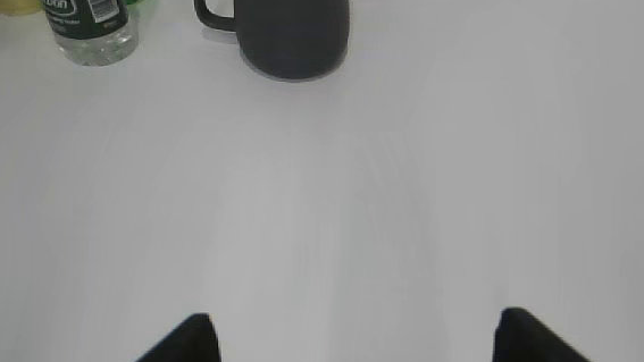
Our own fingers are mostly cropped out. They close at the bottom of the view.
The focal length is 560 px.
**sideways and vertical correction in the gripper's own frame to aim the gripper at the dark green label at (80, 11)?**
18.2 cm left; 5.6 cm up

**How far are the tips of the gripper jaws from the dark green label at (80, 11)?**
About 36.5 cm

